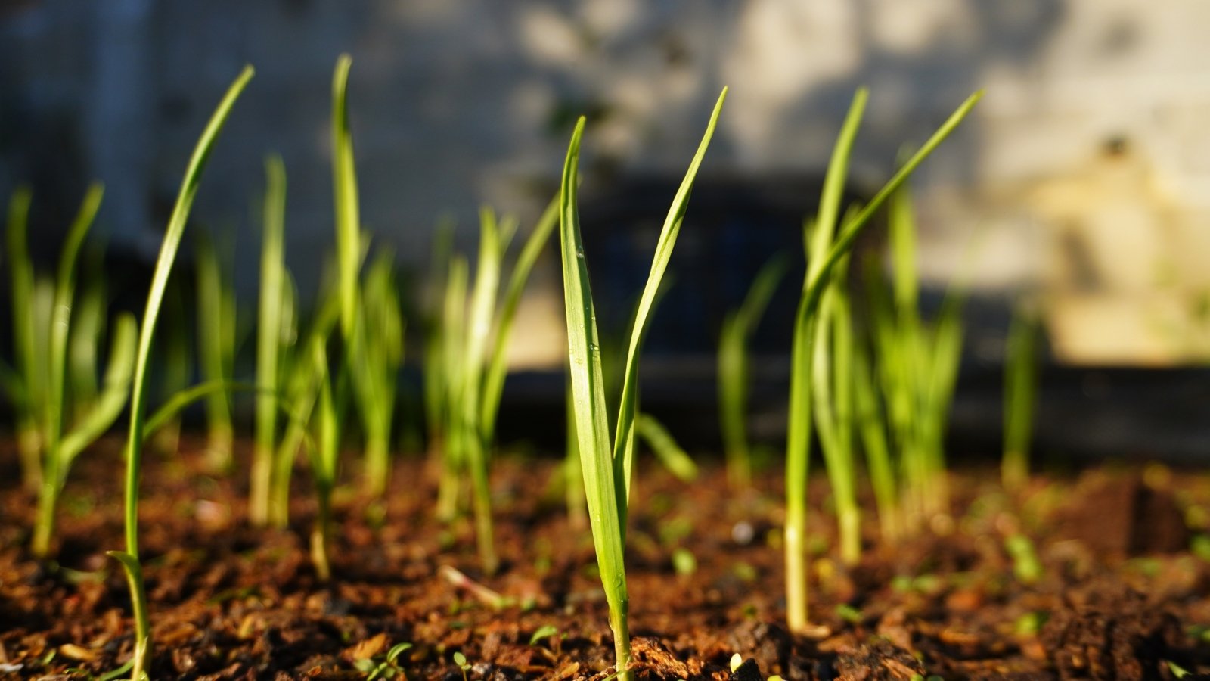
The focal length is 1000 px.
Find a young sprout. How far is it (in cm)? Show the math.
Position in the image: (808, 334)
Edge pixels: (789, 624), (862, 90)
Apparent size = sqrt((862 - 789)**2 + (624 - 90)**2) = 539 px
Actual size ~ 13.5 cm
Depth = focal length * actual size / apparent size = 1000 * 13.5 / 539 = 25.0 cm
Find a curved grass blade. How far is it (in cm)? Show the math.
Position in the image: (144, 352)
Edge pixels: (134, 676), (246, 70)
Apparent size = sqrt((246 - 134)**2 + (676 - 70)**2) = 616 px
Actual size ~ 13.3 cm
Depth = focal length * actual size / apparent size = 1000 * 13.3 / 616 = 21.6 cm
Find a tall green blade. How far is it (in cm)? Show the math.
Position in the image: (646, 309)
Edge pixels: (625, 523), (723, 91)
Apparent size = sqrt((723 - 625)**2 + (523 - 91)**2) = 443 px
Actual size ~ 8.8 cm
Depth = focal length * actual size / apparent size = 1000 * 8.8 / 443 = 19.9 cm
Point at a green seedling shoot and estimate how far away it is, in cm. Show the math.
Position in the image: (588, 384)
Edge pixels: (584, 122), (617, 670)
Apparent size = sqrt((617 - 584)**2 + (670 - 122)**2) = 549 px
Actual size ~ 10.9 cm
Depth = focal length * actual size / apparent size = 1000 * 10.9 / 549 = 19.9 cm
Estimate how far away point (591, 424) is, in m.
0.198
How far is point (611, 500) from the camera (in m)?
0.199
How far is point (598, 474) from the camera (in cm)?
19.9
